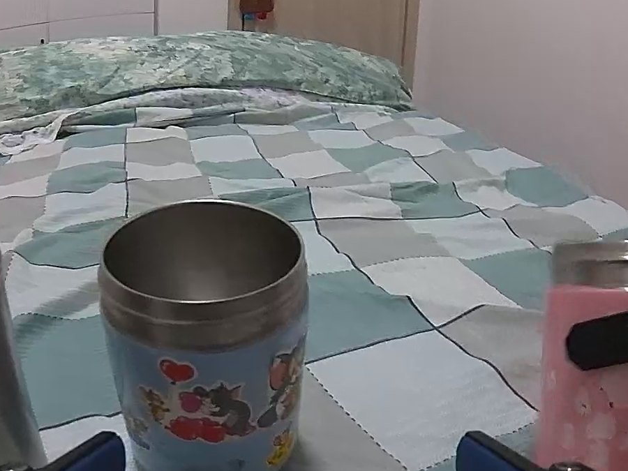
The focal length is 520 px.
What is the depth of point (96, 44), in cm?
91.8
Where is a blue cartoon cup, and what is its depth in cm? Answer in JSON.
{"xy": [204, 285], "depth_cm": 23.1}
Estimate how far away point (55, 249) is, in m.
0.430
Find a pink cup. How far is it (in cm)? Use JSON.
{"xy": [622, 420], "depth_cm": 17.5}
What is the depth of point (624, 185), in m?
1.470
